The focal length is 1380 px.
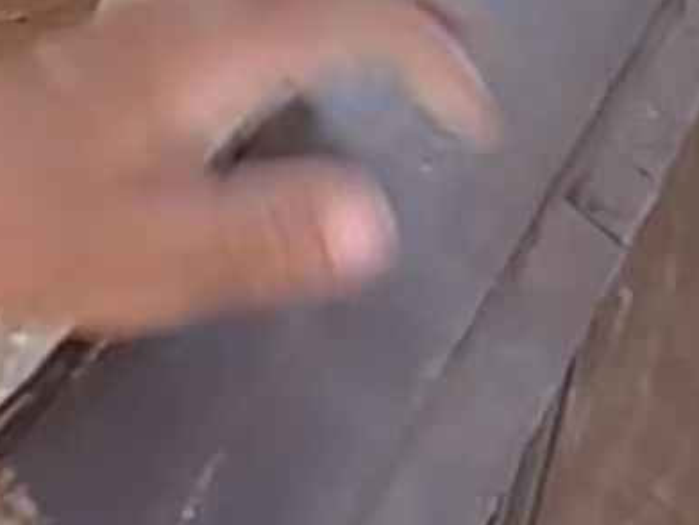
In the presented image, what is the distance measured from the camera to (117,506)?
0.346m

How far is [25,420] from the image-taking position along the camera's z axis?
35.0 cm

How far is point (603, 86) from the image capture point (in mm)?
484

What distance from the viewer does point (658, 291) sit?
20.31 inches

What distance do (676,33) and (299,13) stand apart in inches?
8.92

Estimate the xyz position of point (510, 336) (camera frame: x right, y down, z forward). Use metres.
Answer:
(0.050, 0.023, 0.421)

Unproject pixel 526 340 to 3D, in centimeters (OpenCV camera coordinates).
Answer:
(5.5, 2.4, 42.4)

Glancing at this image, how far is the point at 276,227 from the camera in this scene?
0.998 ft

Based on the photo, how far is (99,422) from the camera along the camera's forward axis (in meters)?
0.355

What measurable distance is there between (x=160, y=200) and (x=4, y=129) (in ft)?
0.129

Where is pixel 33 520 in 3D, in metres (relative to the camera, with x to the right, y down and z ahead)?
(-0.076, 0.063, 0.335)

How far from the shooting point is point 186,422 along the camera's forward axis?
363 millimetres

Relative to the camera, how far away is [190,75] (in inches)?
12.47

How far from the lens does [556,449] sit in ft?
1.509

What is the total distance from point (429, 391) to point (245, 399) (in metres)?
0.059

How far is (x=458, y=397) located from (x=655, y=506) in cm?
11.2

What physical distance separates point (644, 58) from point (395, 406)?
0.603 feet
